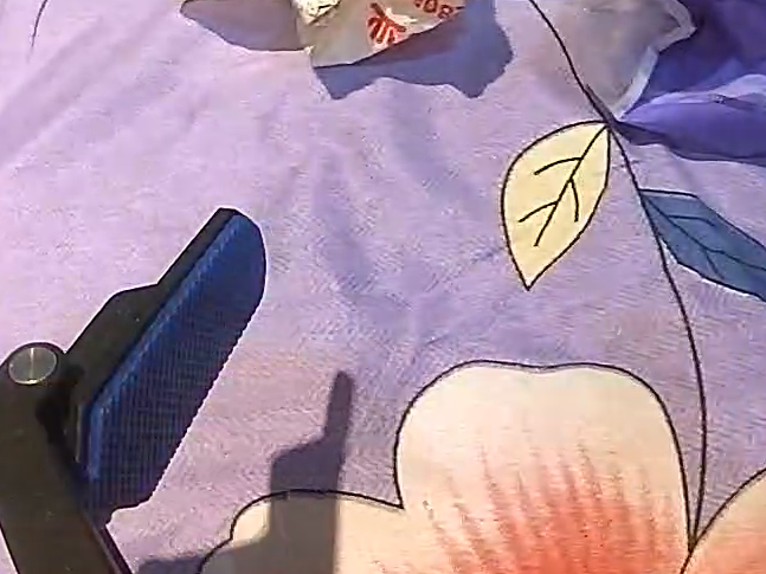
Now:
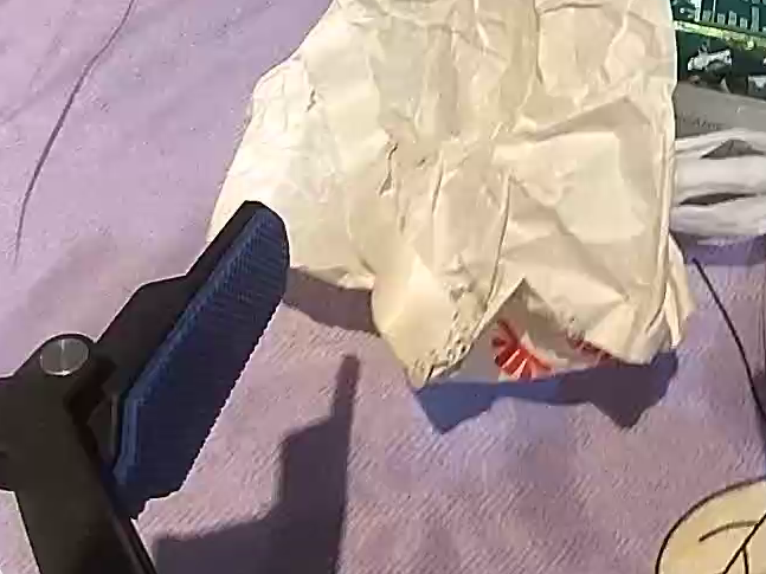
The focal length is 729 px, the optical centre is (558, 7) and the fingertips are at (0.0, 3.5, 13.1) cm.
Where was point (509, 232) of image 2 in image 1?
out of view
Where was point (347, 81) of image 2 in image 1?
out of view
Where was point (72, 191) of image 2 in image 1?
[75, 0]
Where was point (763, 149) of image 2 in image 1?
out of view
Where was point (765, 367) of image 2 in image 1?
[580, 53]
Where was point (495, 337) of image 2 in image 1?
[369, 14]
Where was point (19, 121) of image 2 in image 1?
out of view
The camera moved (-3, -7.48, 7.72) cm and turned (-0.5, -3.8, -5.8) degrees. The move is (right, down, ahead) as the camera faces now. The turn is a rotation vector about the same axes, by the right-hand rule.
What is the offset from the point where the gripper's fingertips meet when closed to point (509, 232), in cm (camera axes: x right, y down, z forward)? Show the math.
Same point in image 1: out of view, so can't triangulate
Depth by eye ≈ 13.5 cm
Right of the camera ≈ -1.0 cm
Down from the camera ≈ 4.3 cm
From the fingertips = (right, down, depth) − fingertips = (-1.0, 4.3, 13.5) − (0.0, 3.5, 13.1) = (-1.0, 0.8, 0.4) cm
Would the fingertips close on that exact spot? yes
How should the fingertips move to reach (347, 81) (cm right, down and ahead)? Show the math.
Same point in image 1: out of view, so can't triangulate
Depth by eye ≈ 19.0 cm
Right of the camera ≈ -5.7 cm
Down from the camera ≈ 2.0 cm
From the fingertips = (right, down, depth) − fingertips = (-5.7, 2.0, 19.0) − (0.0, 3.5, 13.1) = (-5.7, -1.5, 5.9) cm
Would the fingertips close on that exact spot? no
